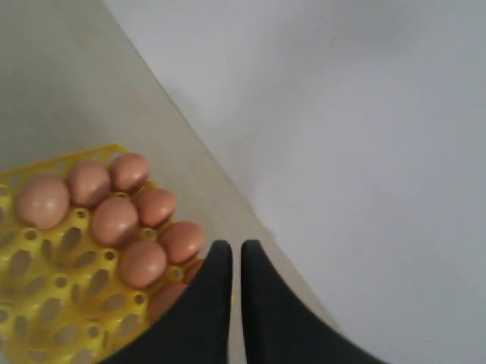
**Tell me the width of the outer egg at 144,261 in the real world.
A. 2.8 in
B. 1.6 in
C. 0.9 in
D. 4.8 in**
B

